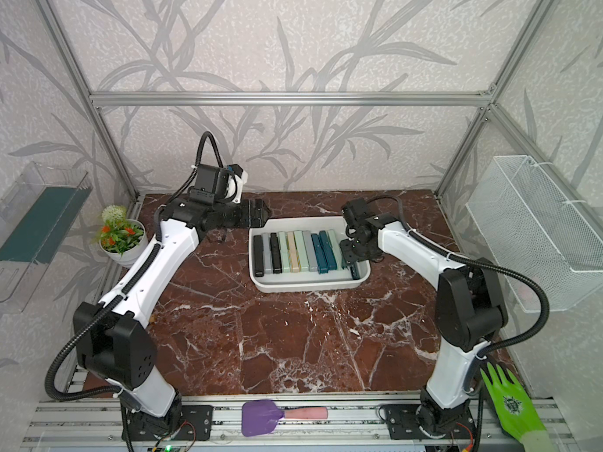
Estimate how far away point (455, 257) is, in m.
0.535
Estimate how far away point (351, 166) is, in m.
1.190
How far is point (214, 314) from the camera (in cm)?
92.7
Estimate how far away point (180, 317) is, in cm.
92.1
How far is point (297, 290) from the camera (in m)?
0.952
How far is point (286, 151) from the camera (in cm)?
113.1
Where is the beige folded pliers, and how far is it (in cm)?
(294, 265), 99.1 cm
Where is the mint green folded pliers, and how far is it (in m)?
(285, 261), 0.999 m
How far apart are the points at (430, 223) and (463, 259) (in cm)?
65.1
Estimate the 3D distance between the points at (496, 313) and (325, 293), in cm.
49.5
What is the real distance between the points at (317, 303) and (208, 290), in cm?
33.0
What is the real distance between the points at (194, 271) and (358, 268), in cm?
51.6
